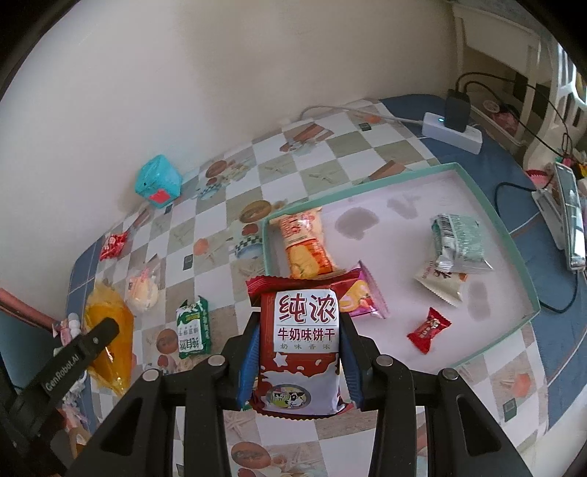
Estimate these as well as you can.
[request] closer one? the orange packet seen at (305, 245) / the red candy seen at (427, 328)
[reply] The red candy.
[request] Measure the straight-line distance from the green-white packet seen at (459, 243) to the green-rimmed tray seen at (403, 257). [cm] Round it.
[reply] 7 cm.
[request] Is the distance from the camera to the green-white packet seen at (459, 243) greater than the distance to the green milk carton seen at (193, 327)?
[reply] No.
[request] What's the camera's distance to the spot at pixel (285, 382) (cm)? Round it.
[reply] 9 cm.
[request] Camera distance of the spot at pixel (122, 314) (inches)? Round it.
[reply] 6 in.
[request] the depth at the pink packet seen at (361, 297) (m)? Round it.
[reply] 0.20 m.
